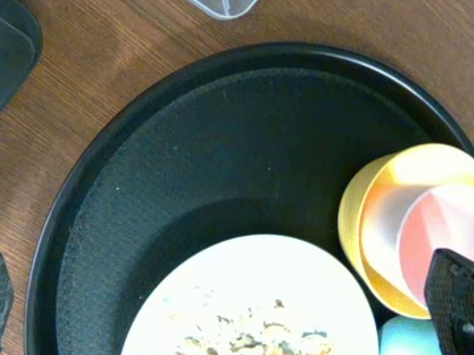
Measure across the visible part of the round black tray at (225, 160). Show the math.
Actual size ≈ 30.2 cm
Edge pixels: (35, 260), (430, 97)
Size in the image = √((430 - 35)² + (260 - 97)²) = 427 px
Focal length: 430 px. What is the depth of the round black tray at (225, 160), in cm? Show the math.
Distance from the camera = focal length × actual size / size in the image = 430 × 30.2 / 427 = 30.4 cm
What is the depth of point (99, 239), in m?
0.284
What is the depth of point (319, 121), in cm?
32.7
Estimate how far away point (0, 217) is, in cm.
27.1
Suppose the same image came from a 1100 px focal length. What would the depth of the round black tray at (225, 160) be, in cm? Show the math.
Distance from the camera = focal length × actual size / size in the image = 1100 × 30.2 / 427 = 77.8 cm
